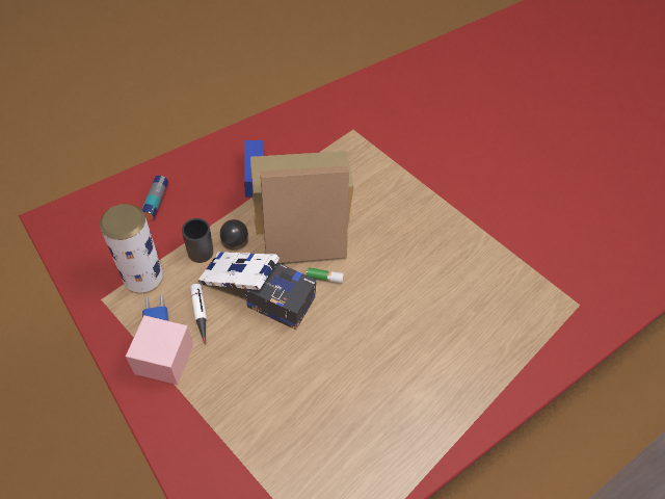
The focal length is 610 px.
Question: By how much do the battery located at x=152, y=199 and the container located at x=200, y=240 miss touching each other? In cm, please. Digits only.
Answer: 7.0

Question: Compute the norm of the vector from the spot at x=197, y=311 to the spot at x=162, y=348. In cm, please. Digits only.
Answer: 8.8

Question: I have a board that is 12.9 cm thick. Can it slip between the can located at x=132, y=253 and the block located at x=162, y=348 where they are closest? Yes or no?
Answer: no

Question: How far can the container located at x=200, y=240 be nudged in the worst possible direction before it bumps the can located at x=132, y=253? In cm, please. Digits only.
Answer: 4.0

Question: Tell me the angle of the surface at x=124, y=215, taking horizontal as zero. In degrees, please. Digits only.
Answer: 0

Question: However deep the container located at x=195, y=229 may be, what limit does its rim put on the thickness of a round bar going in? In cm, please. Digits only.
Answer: 3.2

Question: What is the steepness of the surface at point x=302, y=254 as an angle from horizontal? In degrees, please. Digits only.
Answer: 67

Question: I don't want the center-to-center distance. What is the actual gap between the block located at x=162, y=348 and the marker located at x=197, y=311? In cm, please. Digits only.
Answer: 1.3

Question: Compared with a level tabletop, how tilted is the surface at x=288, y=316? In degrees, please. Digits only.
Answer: 90

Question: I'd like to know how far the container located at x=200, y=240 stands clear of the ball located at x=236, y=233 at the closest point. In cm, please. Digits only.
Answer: 1.3

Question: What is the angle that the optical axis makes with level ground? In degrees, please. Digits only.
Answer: 56

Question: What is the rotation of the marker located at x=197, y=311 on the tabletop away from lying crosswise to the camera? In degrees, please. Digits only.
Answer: 75

